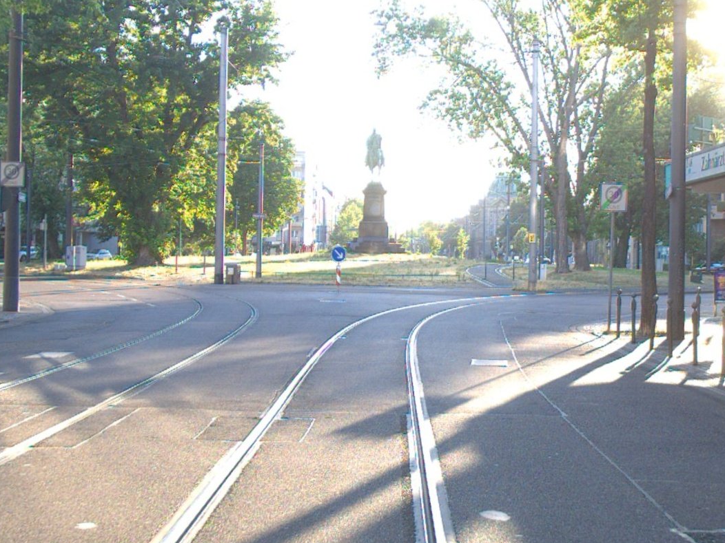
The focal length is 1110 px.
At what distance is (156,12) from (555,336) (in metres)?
45.0

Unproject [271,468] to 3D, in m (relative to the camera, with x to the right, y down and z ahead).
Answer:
(-0.67, 1.37, 8.23)

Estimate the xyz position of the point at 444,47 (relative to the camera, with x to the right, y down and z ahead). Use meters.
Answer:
(5.34, -14.02, 72.36)

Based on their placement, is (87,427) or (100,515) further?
(87,427)

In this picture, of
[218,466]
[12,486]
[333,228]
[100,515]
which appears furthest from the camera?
[333,228]

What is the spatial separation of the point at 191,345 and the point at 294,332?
11.1ft

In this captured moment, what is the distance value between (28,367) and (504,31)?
2084 inches

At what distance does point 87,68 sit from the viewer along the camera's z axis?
58116 mm

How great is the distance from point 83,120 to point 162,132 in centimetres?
453

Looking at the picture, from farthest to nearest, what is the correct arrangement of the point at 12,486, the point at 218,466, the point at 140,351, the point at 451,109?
the point at 451,109 → the point at 140,351 → the point at 218,466 → the point at 12,486

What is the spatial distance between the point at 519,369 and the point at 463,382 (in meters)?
2.06

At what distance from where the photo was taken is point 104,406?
11.5m

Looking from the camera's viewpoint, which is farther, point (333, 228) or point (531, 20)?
point (531, 20)

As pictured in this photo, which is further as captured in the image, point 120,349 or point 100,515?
point 120,349

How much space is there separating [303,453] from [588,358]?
9799 millimetres

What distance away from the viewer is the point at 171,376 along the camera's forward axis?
14.1 meters

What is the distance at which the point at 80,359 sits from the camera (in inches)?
640

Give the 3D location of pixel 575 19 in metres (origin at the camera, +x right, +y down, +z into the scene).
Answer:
(4.74, -5.37, 24.52)

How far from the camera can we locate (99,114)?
61.5 meters

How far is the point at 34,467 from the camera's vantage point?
26.4 feet

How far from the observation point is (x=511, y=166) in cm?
6367

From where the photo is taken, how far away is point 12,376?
1387cm

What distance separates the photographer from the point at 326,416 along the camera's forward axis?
35.7 ft
